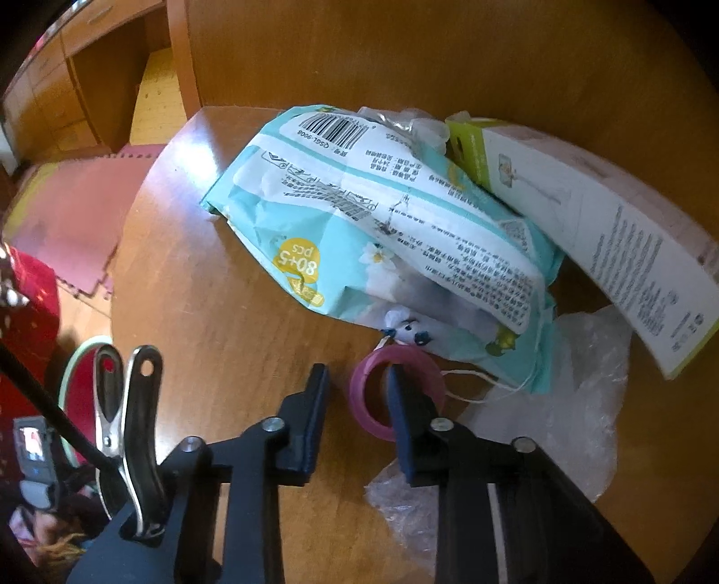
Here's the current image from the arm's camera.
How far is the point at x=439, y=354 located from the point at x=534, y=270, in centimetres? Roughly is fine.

7 cm.

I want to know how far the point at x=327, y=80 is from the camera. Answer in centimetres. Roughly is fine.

18 cm.

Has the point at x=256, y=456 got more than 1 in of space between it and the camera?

Yes.

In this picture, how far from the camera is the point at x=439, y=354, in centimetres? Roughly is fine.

14 cm.

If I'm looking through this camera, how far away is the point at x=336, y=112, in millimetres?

153 mm.

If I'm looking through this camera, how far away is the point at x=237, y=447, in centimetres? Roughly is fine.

7 cm.

